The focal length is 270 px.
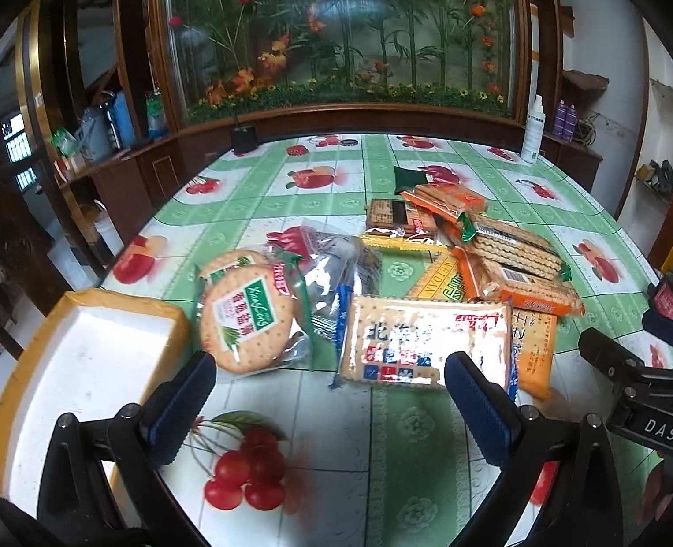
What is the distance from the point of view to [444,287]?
0.193 meters

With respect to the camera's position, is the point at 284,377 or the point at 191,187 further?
the point at 191,187

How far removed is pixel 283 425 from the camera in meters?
0.143

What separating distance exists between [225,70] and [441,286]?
134.7 cm

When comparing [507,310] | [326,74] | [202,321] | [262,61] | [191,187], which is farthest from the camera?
[326,74]

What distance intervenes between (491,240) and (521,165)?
0.470m

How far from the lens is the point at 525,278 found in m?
0.165

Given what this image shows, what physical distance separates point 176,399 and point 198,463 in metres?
0.098

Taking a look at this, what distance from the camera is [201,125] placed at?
1059 millimetres

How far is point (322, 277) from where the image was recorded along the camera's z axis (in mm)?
185

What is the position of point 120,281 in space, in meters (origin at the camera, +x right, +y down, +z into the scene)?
(-0.246, 0.009, 0.239)

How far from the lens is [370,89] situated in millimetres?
1026

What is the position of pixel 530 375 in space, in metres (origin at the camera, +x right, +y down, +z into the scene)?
(0.128, 0.066, 0.134)

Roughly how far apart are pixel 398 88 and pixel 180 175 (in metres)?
1.176

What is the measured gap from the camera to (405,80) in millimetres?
997

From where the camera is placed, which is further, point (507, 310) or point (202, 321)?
point (202, 321)

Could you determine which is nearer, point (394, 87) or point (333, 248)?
point (333, 248)

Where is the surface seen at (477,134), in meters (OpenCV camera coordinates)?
(0.695, -0.680, 1.068)

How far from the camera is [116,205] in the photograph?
3.731ft

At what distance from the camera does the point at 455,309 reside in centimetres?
15.1

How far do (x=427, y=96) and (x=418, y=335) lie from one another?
4.219 feet

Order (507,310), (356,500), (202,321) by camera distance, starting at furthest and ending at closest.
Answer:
(202,321)
(507,310)
(356,500)

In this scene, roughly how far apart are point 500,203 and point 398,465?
0.354m
